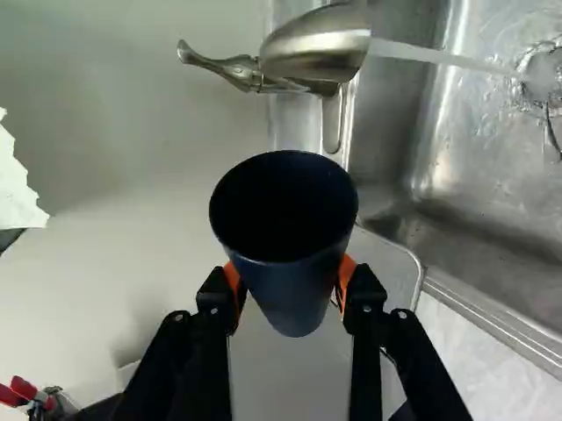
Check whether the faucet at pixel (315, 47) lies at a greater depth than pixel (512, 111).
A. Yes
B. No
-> B
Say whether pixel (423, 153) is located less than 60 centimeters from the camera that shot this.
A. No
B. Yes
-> B
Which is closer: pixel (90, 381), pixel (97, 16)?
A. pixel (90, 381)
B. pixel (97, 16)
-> B
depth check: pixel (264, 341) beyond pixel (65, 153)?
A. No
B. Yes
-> B
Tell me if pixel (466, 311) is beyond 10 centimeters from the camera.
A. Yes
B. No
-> A
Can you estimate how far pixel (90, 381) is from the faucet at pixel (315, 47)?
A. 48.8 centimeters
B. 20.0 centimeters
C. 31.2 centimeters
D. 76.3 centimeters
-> D
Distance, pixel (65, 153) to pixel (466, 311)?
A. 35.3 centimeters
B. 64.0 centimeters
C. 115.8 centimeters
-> B
